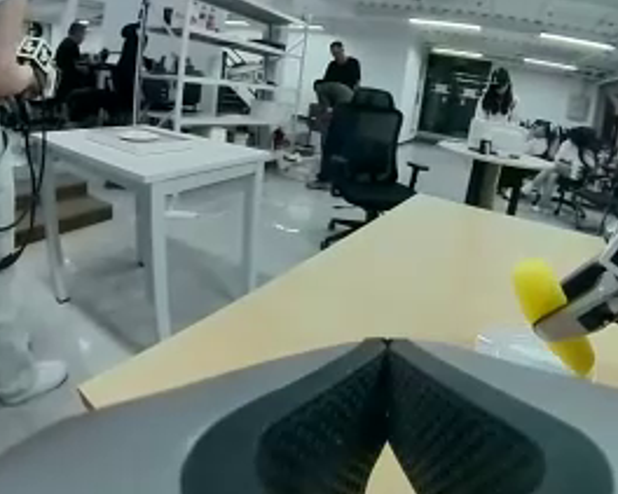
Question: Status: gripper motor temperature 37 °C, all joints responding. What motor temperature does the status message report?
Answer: 37 °C

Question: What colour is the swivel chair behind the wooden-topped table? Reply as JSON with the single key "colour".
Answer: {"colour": "black"}

Question: How far does the point at (427, 87) lie from the point of view of this shot? (in metres) Answer in JSON.
Answer: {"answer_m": 4.49}

Question: I want to know how far the point at (268, 237) is from the camera. (in metres) Answer in JSON.
Answer: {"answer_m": 2.54}

Question: Please report the distance between the lens and the spot at pixel (534, 284). (in metres) Answer in JSON.
Answer: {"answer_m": 0.33}

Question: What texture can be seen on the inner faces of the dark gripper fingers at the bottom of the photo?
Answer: Small raised bumps or ridges

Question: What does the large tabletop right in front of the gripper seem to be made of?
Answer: Light wood or wood laminate

